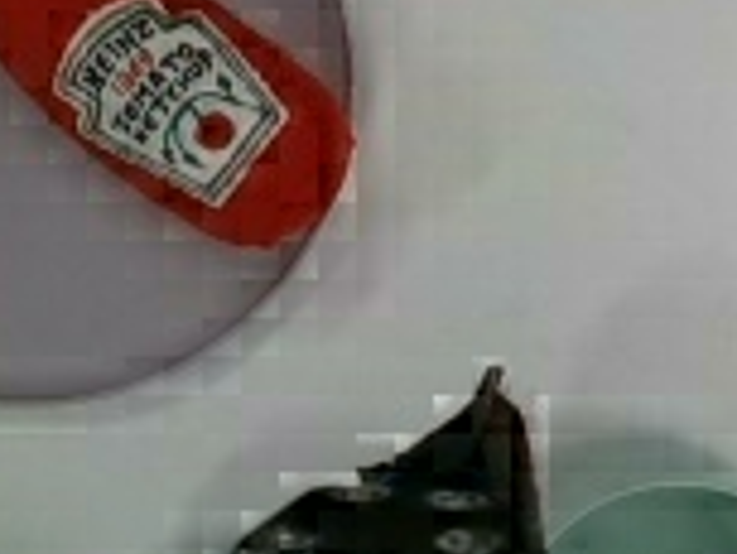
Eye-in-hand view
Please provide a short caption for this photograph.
A red ketchup bottle rests on a round plate above a dark gripper.

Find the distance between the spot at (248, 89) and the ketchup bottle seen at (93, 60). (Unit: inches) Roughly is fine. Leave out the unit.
2

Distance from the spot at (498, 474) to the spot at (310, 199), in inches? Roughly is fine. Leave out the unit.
16

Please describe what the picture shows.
The picture shows a red Heinz tomato ketchup bottle on a round greyish plate upon a pale surface, with a dark gripper at the bottom edge and part of a green rounded object in the lower right corner.

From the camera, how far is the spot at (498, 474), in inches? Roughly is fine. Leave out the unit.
6

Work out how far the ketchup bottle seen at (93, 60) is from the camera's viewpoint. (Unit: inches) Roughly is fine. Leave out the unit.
21

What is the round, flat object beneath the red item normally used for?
Serving or holding food.

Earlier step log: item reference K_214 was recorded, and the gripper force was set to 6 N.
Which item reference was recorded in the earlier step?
K_214.

